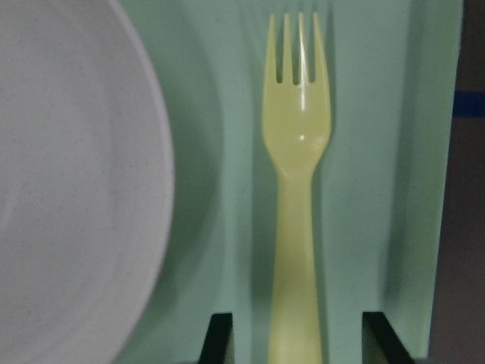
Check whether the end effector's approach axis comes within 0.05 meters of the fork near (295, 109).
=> No.
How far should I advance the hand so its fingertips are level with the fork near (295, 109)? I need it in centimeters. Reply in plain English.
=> The fingertips would draw level with the fork near (295, 109) after a forward move of 2.4 centimeters.
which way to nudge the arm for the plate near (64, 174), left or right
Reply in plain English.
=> To bring the tool in line with the plate near (64, 174), nudge it left.
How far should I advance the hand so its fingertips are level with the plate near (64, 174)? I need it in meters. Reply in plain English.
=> Projected onto the approach axis, the distance from the fingertips to the plate near (64, 174) comes to 0.026 meters.
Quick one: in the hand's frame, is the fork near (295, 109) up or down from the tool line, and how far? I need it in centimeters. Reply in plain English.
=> The TCP, moving up or down in the gripper's own frame to center on the fork near (295, 109), needs to go 8.3 centimeters up.
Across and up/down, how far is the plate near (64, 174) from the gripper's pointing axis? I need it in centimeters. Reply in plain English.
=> Aligning the claw with the plate near (64, 174) in the tool frame takes 9.3 centimeters left and 5.7 centimeters up.
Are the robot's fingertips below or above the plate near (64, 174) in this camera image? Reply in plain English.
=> The robot's fingertips appear below the plate near (64, 174) in the camera image.
